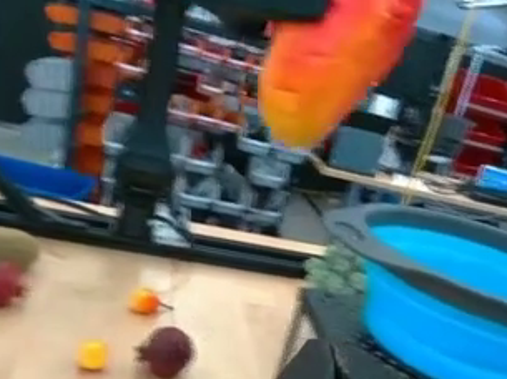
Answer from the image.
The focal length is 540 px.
I'm curious how wide the fruit at pixel 165,351 is. In mm, please. Reply in plain English. The fruit at pixel 165,351 measures 47 mm across.
Is the bowl at pixel 494,313 nearer the camera than the fruit at pixel 165,351, or is it the reverse? Reply in plain English. Between the bowl at pixel 494,313 and the fruit at pixel 165,351, the one more in the foreground is the bowl.
